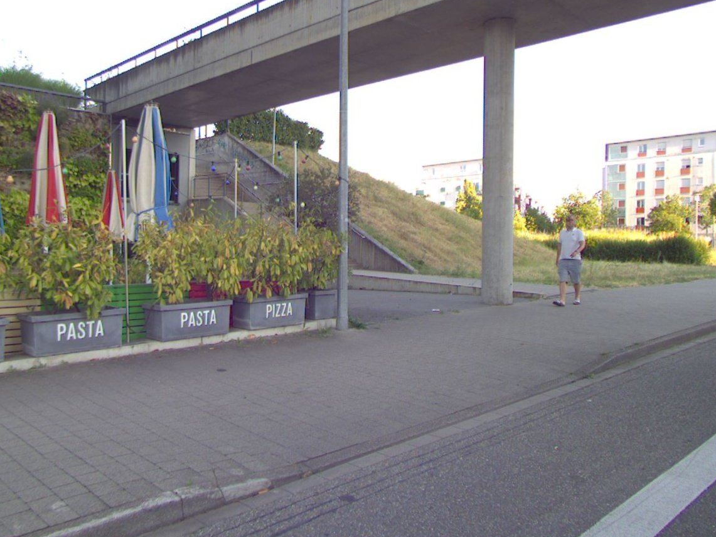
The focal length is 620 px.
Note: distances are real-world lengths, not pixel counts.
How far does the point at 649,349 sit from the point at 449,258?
48.5ft

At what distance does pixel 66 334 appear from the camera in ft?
20.3

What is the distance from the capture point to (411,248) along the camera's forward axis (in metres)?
22.4

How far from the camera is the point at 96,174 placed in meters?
20.2

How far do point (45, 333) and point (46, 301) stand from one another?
436 mm

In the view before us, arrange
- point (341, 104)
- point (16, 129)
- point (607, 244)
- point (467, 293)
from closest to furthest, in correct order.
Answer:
point (341, 104) < point (467, 293) < point (16, 129) < point (607, 244)

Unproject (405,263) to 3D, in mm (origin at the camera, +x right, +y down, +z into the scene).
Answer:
(1477, -187, 20486)

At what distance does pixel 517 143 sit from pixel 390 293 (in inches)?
170

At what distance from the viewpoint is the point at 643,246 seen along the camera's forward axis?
117ft

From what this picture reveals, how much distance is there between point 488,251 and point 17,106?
14.7 m

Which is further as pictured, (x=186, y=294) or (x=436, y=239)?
(x=436, y=239)

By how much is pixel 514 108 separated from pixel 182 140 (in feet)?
46.6

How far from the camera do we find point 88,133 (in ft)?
65.5

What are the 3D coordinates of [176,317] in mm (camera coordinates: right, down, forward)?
(-2141, 562, 7175)

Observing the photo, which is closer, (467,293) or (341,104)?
(341,104)

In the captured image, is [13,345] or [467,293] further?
[467,293]

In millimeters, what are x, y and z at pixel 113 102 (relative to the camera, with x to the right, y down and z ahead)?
(-8466, -5535, 20525)

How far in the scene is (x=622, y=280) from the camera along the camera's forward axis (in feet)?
59.7

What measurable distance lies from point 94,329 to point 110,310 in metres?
0.25

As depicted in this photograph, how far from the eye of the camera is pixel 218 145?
27.3 meters

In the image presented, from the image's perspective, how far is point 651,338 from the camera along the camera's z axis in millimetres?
8752

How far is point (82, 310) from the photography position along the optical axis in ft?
20.7

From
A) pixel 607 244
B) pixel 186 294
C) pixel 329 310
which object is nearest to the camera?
pixel 186 294
